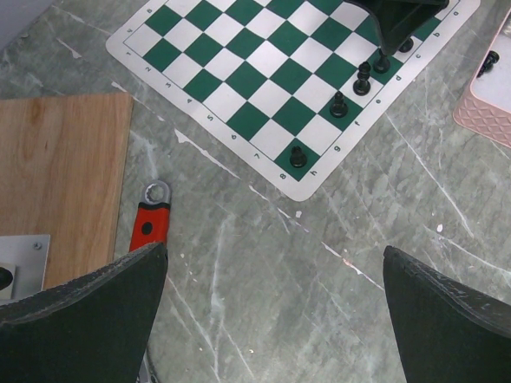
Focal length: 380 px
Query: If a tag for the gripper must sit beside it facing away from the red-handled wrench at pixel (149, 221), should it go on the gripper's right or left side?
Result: right
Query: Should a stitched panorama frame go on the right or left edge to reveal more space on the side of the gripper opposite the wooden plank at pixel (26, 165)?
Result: right
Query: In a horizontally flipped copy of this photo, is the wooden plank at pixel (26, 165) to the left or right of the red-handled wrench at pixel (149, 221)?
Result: right
